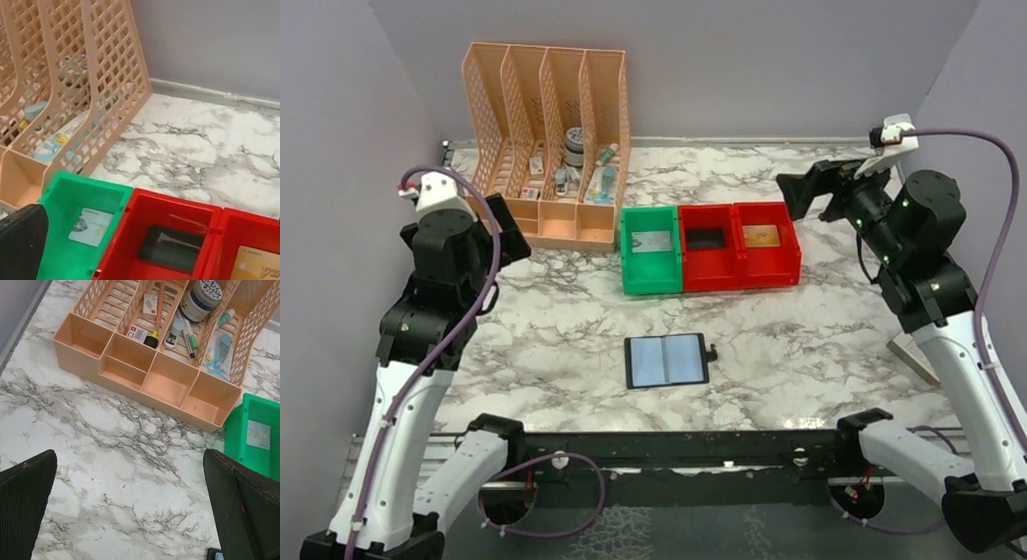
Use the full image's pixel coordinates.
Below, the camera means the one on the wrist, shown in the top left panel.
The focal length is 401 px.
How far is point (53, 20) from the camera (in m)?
0.586
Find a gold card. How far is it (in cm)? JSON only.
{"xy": [261, 274], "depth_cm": 50.5}
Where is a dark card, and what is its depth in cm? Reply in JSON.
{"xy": [170, 248], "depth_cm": 54.3}
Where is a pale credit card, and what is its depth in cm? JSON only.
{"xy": [90, 226], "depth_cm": 58.6}
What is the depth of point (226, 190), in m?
0.597
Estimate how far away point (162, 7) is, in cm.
62.7
